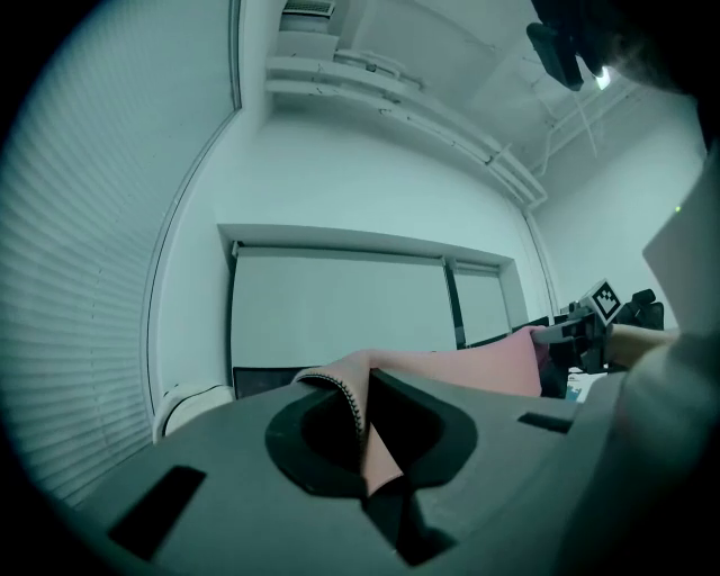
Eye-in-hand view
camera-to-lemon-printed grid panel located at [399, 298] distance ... Not in the image.
the spot at pixel [399, 234] distance from viewpoint ... 35.0 inches.
plain white wall (x, y) ... [361, 181]
camera range to the spot at pixel [269, 343] ... 27.6 inches.
